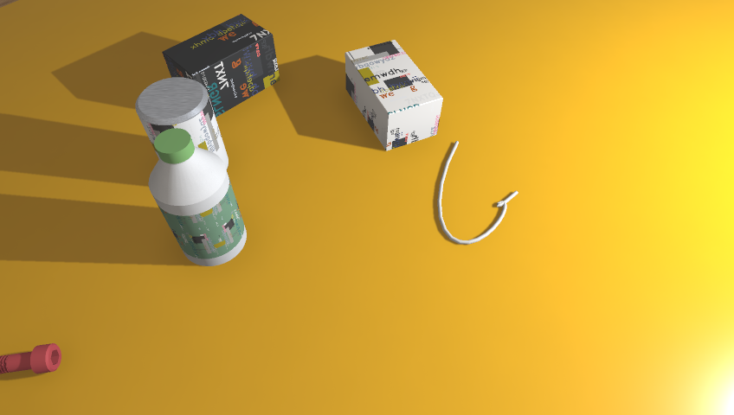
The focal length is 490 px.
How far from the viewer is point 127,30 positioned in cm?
76.6

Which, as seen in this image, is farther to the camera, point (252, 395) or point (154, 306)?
point (154, 306)

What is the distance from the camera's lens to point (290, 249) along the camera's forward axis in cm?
52.6

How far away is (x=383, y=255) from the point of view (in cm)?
52.3

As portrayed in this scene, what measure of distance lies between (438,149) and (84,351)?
44.4 cm

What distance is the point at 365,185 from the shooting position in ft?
1.91

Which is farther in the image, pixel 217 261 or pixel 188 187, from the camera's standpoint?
pixel 217 261

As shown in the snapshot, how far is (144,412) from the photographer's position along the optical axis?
423 mm

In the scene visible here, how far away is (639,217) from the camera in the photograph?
1.832 feet

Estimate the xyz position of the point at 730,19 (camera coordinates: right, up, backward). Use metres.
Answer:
(0.605, 0.313, -0.808)

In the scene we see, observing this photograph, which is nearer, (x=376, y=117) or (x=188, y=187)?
(x=188, y=187)

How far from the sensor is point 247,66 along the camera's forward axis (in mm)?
638

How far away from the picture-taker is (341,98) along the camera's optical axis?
2.215ft

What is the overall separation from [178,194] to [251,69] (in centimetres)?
28.0

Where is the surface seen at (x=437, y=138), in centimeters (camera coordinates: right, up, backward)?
(9.1, 8.9, -63.1)

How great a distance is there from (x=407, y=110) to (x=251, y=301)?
27.9cm

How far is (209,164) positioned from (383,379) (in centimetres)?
25.1
